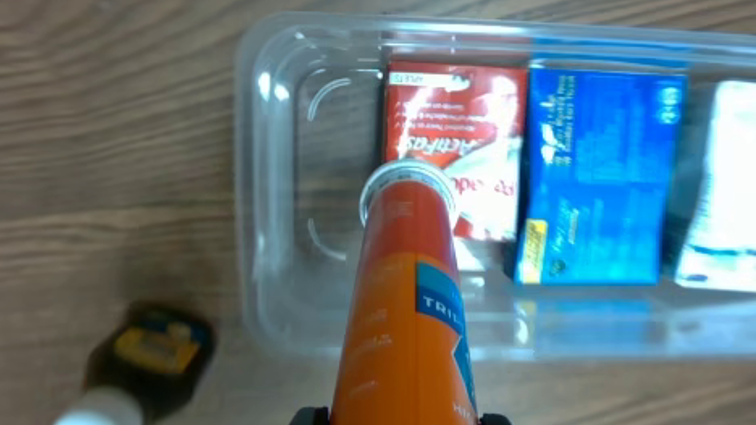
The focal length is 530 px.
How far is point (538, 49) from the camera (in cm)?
28.7
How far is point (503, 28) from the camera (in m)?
0.284
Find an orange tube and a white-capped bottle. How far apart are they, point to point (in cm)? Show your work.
Orange tube: at (409, 332), depth ≈ 9.7 cm
White-capped bottle: at (125, 409), depth ≈ 21.7 cm
Gap in the image plane ≈ 12.6 cm
Depth gap = 21.7 − 9.7 = 12.0 cm
Distance = √(gap in the image plane² + depth gap²) = √(12.6² + 12.0²) = 17.4 cm
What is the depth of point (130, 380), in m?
0.234
